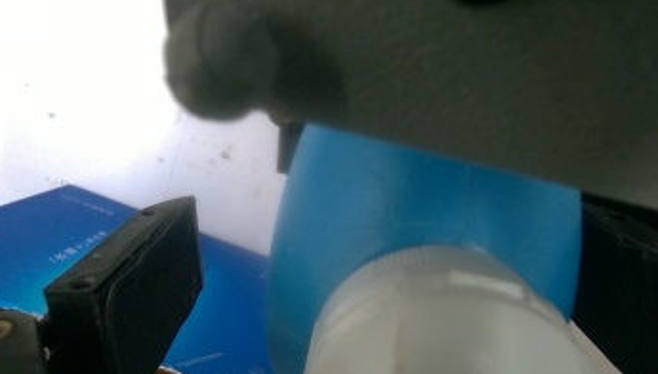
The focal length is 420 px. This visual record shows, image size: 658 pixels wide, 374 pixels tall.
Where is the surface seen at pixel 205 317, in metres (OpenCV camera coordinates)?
(-0.081, 0.085, 0.270)

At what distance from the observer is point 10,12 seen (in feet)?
1.116

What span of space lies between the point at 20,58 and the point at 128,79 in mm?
95

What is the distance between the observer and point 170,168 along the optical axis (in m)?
0.364

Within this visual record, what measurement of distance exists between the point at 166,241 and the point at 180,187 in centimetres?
28.4

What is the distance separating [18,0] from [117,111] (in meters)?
0.114

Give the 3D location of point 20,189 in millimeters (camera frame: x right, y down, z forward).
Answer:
(-284, 3, 379)

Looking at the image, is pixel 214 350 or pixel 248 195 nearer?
pixel 214 350

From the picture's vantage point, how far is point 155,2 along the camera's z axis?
33.0cm

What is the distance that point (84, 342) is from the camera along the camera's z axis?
74 millimetres

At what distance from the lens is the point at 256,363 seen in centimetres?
24.8

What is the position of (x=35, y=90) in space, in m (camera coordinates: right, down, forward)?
(-0.252, -0.083, 0.355)

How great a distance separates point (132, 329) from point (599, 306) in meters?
0.101

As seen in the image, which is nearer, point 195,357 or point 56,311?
point 56,311

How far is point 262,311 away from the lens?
0.977 feet

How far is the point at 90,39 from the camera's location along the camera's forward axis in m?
0.341

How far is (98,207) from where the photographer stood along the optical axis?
350 millimetres

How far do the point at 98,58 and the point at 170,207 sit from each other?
0.302 meters

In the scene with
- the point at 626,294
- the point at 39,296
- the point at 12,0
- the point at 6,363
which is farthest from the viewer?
the point at 12,0

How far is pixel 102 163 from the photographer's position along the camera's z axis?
36.7 centimetres

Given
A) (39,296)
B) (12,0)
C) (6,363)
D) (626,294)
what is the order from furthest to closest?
1. (12,0)
2. (39,296)
3. (626,294)
4. (6,363)

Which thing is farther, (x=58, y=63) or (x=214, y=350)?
(x=58, y=63)

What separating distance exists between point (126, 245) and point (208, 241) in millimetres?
283
